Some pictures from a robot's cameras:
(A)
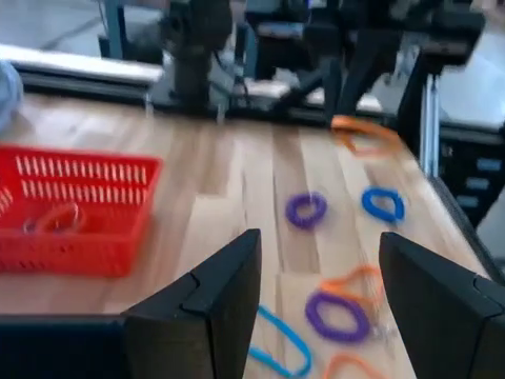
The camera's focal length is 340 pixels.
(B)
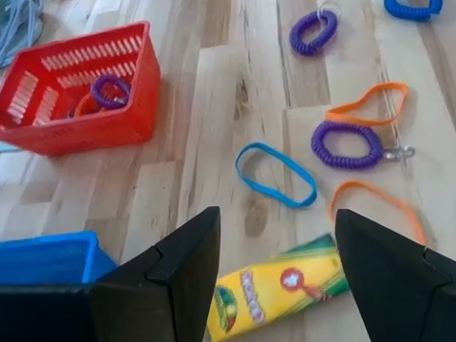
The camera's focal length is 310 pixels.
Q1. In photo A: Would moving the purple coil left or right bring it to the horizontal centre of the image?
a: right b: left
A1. b

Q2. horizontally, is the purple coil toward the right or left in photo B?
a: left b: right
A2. b

